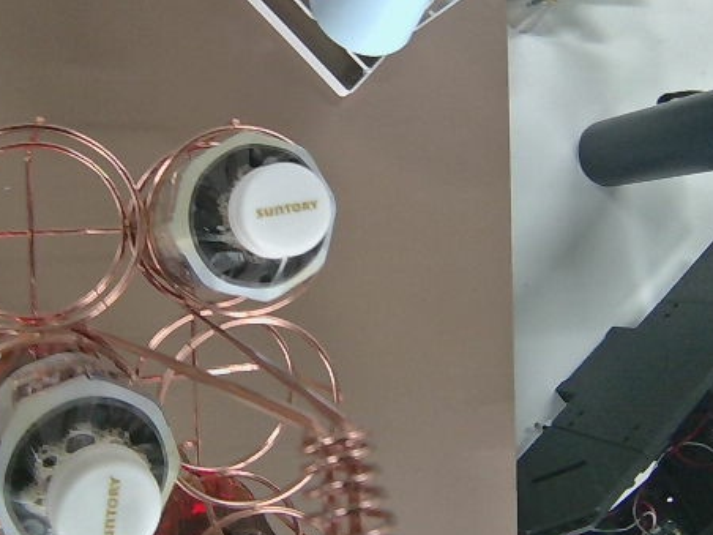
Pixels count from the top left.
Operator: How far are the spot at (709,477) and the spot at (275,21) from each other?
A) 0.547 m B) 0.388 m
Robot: A)
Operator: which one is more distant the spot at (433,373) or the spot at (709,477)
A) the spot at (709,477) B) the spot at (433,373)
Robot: A)
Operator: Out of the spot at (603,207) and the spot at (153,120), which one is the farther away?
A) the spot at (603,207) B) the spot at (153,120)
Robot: A)
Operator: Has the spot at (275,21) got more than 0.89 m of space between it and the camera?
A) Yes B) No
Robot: B)
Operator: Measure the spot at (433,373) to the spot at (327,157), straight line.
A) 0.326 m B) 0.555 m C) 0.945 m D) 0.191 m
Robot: D)
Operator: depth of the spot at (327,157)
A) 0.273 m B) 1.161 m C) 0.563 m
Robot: C)
